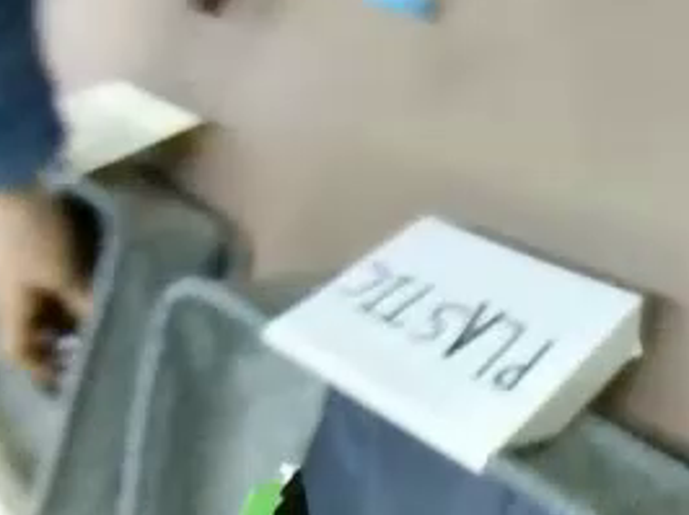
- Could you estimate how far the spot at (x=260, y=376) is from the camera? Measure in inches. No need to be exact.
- Somewhere near 20 inches.
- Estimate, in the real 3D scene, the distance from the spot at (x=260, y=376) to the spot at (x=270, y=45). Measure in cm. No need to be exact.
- Roughly 21 centimetres.
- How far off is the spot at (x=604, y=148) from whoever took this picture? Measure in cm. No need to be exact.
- Close to 41 centimetres.
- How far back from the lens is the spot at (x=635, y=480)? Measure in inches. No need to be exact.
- Depth: 13 inches.
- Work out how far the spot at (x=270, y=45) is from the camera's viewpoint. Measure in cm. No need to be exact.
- Roughly 59 centimetres.
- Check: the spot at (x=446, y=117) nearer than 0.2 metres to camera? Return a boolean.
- false
